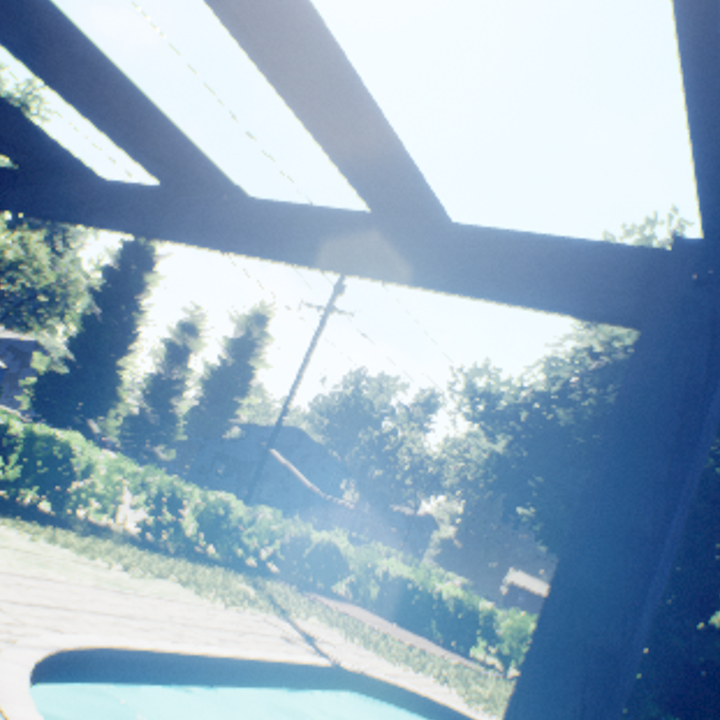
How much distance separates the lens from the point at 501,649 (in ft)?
79.5

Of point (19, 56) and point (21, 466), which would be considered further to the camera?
point (21, 466)

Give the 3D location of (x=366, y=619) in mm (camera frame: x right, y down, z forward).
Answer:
(206, 8015, 22236)

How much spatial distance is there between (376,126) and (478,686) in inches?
718

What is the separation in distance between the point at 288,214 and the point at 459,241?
1.75ft

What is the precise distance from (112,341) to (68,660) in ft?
138

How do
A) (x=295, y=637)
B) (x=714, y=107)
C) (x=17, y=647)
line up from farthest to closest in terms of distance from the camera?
1. (x=295, y=637)
2. (x=17, y=647)
3. (x=714, y=107)

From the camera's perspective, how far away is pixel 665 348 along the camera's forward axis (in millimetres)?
1390

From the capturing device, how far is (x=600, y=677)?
1.22 m

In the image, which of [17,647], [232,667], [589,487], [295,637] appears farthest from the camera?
[295,637]

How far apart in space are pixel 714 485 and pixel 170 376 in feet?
181

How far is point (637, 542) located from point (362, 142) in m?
1.05

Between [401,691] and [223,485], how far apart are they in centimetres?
5479

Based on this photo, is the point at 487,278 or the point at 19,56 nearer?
the point at 487,278

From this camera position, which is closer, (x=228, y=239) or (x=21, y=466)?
(x=228, y=239)

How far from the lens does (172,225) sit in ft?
7.42

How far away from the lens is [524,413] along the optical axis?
4058cm

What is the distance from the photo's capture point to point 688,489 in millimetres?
1339

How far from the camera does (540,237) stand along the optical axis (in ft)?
5.47

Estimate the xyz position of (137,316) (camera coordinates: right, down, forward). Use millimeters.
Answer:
(-14617, -2706, 48770)

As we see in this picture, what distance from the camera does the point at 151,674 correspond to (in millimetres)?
8954

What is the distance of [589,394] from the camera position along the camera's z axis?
36.0 m

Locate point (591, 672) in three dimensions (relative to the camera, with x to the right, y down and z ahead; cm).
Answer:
(39, 53, 123)
